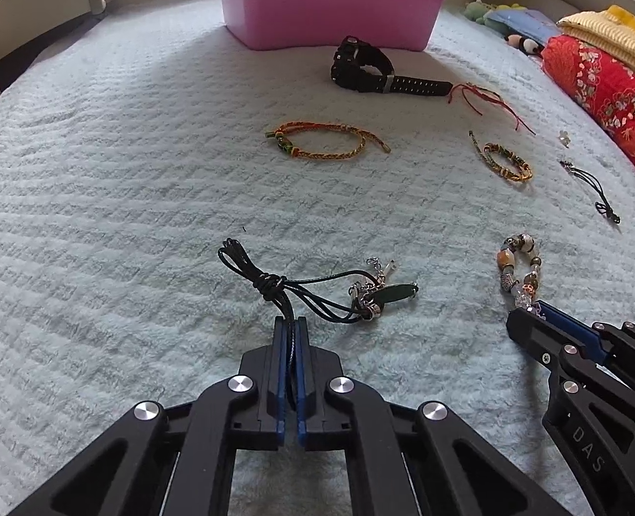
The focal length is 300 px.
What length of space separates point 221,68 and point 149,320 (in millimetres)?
281

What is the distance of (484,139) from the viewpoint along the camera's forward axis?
24.0 cm

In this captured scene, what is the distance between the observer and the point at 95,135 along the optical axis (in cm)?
19.2

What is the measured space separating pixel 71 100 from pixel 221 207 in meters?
0.292

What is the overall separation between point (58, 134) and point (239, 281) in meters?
0.258

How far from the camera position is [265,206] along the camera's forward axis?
16.4 cm

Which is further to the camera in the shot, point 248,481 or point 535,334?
point 535,334

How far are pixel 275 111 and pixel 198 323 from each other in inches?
7.02

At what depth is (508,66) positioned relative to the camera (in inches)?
18.91

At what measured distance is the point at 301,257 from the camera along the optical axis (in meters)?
0.148

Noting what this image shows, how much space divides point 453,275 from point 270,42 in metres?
0.343

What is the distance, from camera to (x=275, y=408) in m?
0.070

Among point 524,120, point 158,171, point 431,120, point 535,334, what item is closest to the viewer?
point 535,334

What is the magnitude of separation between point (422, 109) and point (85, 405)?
33.5 cm

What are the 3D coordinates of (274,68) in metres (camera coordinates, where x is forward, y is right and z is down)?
(0.275, -0.042, -0.205)

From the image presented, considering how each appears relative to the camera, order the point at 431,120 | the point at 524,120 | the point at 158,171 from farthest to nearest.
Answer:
the point at 524,120, the point at 431,120, the point at 158,171

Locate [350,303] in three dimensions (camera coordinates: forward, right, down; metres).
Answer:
(0.137, 0.015, 0.021)

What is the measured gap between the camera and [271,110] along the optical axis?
22.1 cm

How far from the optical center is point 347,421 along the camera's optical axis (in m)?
0.067

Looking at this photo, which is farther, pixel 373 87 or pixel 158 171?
pixel 373 87

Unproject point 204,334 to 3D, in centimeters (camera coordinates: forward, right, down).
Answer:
(12.0, -4.9, 3.4)

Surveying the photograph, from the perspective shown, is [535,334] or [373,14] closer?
[535,334]

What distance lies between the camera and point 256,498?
3.36 inches
